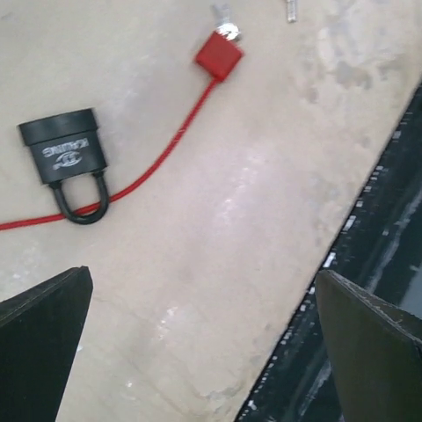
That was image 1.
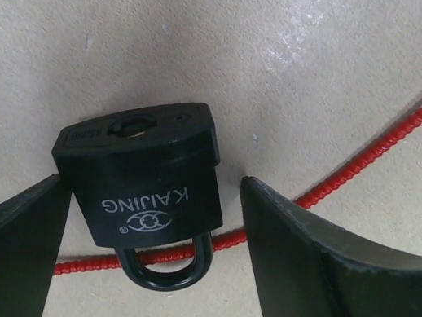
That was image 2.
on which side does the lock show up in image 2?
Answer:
left
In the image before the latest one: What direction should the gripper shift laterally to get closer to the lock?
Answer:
left
